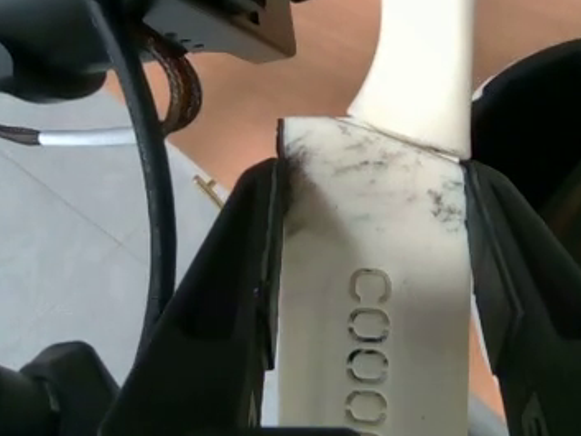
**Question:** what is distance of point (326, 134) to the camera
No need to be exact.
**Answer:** 6 in.

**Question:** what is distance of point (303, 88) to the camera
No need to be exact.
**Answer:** 24 in.

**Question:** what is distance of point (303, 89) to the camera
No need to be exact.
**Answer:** 24 in.

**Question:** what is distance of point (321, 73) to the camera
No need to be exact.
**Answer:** 24 in.

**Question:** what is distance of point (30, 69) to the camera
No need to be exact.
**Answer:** 8 in.

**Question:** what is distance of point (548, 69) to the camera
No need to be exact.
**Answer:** 10 in.

